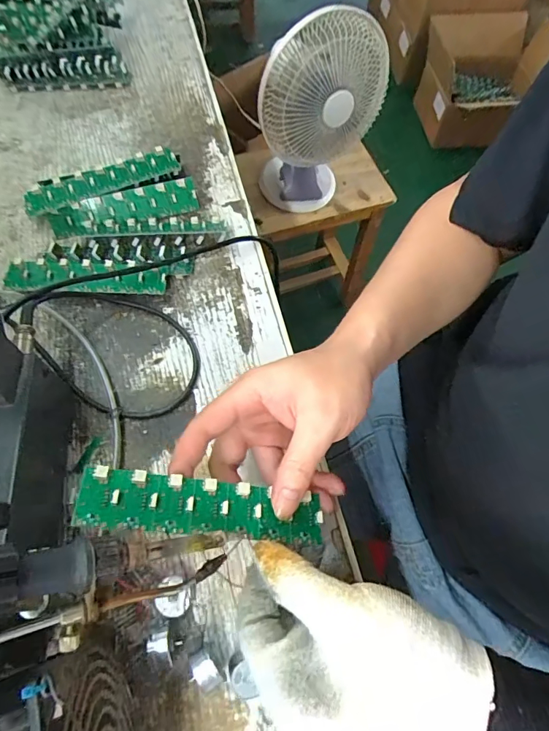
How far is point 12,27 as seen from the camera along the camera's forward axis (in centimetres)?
50.0

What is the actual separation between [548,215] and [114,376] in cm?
33.8

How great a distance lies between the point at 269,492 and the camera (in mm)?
260

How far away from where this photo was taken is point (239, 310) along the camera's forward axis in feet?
1.254

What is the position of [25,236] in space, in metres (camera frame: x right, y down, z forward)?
(-0.234, -0.122, 0.408)

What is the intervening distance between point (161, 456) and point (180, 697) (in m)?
0.151

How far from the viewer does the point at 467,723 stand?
18.0 cm

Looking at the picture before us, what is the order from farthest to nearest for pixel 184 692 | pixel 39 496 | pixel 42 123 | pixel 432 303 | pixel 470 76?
1. pixel 470 76
2. pixel 42 123
3. pixel 432 303
4. pixel 39 496
5. pixel 184 692

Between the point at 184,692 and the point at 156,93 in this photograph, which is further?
the point at 156,93

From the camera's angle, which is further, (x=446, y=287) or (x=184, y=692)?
(x=446, y=287)

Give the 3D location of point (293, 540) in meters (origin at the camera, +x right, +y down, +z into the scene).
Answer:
(0.011, 0.103, 0.254)

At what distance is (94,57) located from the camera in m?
0.491

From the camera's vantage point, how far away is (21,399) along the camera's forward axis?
27.2 cm

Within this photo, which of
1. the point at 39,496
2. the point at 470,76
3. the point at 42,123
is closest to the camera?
the point at 39,496

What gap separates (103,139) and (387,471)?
459 mm

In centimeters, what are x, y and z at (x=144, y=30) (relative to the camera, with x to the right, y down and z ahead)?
(-16.2, -41.9, 54.0)

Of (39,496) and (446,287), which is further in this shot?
(446,287)

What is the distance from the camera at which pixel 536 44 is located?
4.386 ft

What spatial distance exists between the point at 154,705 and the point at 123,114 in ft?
1.770

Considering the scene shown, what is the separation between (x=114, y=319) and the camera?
37.6cm

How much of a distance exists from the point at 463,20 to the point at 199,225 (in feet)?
4.560

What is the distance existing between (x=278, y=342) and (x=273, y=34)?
1709 mm

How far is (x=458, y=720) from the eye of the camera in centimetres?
18.1
